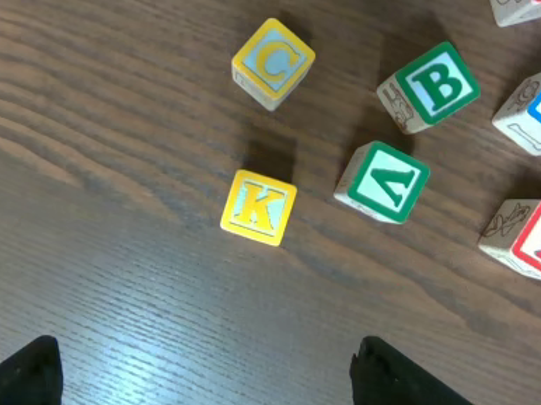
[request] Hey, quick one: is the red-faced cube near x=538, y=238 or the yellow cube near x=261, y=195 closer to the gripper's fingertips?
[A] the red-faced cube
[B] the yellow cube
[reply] B
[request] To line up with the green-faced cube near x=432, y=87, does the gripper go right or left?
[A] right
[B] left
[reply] A
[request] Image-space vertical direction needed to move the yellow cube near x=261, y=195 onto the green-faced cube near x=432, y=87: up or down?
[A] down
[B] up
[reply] B
